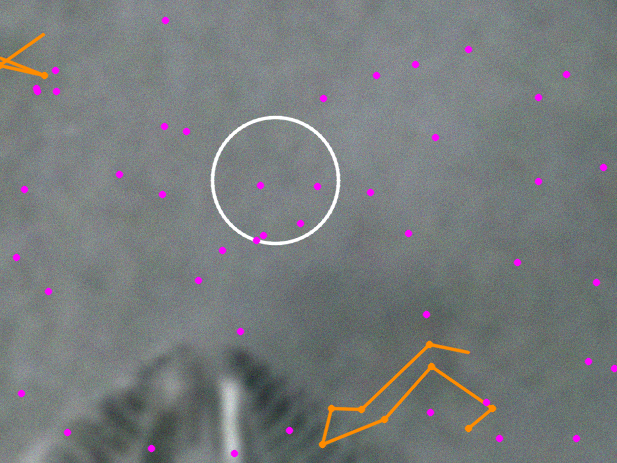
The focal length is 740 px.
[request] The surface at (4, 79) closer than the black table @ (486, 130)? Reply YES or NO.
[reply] YES
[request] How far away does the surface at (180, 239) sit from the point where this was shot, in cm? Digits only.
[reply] 15.3
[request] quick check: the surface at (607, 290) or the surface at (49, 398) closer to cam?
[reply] surface at (49, 398)
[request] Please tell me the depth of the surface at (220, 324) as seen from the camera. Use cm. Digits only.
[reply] 15.6
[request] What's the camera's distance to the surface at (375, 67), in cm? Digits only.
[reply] 16.0
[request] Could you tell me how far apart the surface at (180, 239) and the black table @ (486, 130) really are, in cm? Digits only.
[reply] 7.0
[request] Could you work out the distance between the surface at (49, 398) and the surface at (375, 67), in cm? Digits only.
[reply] 9.7
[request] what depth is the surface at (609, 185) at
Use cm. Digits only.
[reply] 17.3
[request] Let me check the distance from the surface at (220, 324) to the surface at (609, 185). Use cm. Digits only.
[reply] 9.3
